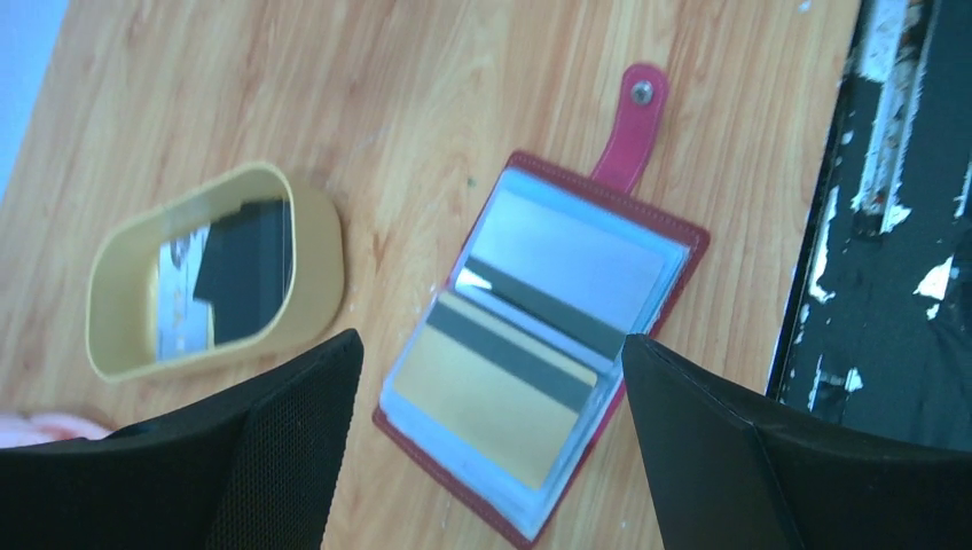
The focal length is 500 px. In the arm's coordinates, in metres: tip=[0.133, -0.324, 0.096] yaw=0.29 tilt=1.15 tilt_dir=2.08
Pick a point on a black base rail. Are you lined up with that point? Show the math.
Black base rail: pixel (883, 229)
Going straight down, the gripper lands at: (566, 358)
Offset right in the picture ≈ 0.118 m
Offset up in the picture ≈ 0.046 m
Picture right, in the arm's axes = (cos(yaw), sin(yaw)) = (cos(0.29), sin(0.29)) = (0.958, 0.286)
Picture up, in the arm's axes = (-sin(yaw), cos(yaw)) = (-0.286, 0.958)
Move = offset right × picture right + offset up × picture up = 0.118 × (0.958, 0.286) + 0.046 × (-0.286, 0.958) = (0.100, 0.078) m
Goal = tip + move = (0.133, -0.324) + (0.100, 0.078) = (0.233, -0.246) m
Distance to move = √(0.100² + 0.078²) = 0.127 m
Lined up (within 0.02 m)? 0.127 ≥ 0.02, so no
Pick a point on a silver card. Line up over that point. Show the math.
Silver card: pixel (567, 258)
Going straight down, the gripper lands at: (566, 358)
Offset right in the picture ≈ 0.001 m
Offset up in the picture ≈ 0.045 m
Picture right, in the arm's axes = (cos(yaw), sin(yaw)) = (cos(0.29), sin(0.29)) = (0.958, 0.286)
Picture up, in the arm's axes = (-sin(yaw), cos(yaw)) = (-0.286, 0.958)
Move = offset right × picture right + offset up × picture up = 0.001 × (0.958, 0.286) + 0.045 × (-0.286, 0.958) = (-0.012, 0.043) m
Goal = tip + move = (0.133, -0.324) + (-0.012, 0.043) = (0.121, -0.281) m
Distance to move = √((-0.012)² + 0.043²) = 0.045 m
Lined up already (within 0.02 m)? 0.045 ≥ 0.02, so no
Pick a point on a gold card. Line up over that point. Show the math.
Gold card: pixel (487, 390)
Going straight down, the gripper lands at: (566, 358)
Offset right in the picture ≈ -0.033 m
Offset up in the picture ≈ -0.013 m
Picture right, in the arm's axes = (cos(yaw), sin(yaw)) = (cos(0.29), sin(0.29)) = (0.958, 0.286)
Picture up, in the arm's axes = (-sin(yaw), cos(yaw)) = (-0.286, 0.958)
Move = offset right × picture right + offset up × picture up = -0.033 × (0.958, 0.286) + (-0.013) × (-0.286, 0.958) = (-0.028, -0.022) m
Goal = tip + move = (0.133, -0.324) + (-0.028, -0.022) = (0.105, -0.346) m
Distance to move = √((-0.028)² + (-0.022)²) = 0.036 m
Lined up already (within 0.02 m)? 0.036 ≥ 0.02, so no
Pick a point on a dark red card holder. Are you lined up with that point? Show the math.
Dark red card holder: pixel (665, 229)
Going straight down, the gripper lands at: (566, 358)
Offset right in the picture ≈ 0.042 m
Offset up in the picture ≈ 0.054 m
Picture right, in the arm's axes = (cos(yaw), sin(yaw)) = (cos(0.29), sin(0.29)) = (0.958, 0.286)
Picture up, in the arm's axes = (-sin(yaw), cos(yaw)) = (-0.286, 0.958)
Move = offset right × picture right + offset up × picture up = 0.042 × (0.958, 0.286) + 0.054 × (-0.286, 0.958) = (0.025, 0.064) m
Goal = tip + move = (0.133, -0.324) + (0.025, 0.064) = (0.158, -0.260) m
Distance to move = √(0.025² + 0.064²) = 0.069 m
Lined up (within 0.02 m)? 0.069 ≥ 0.02, so no
